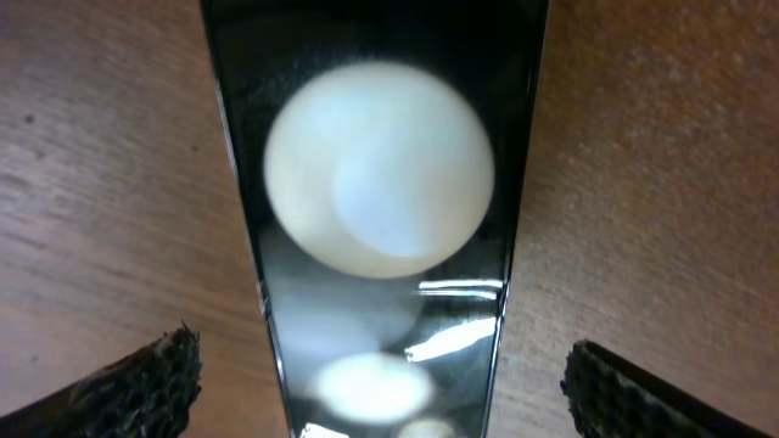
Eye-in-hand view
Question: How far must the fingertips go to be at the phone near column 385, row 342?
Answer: 32 mm.

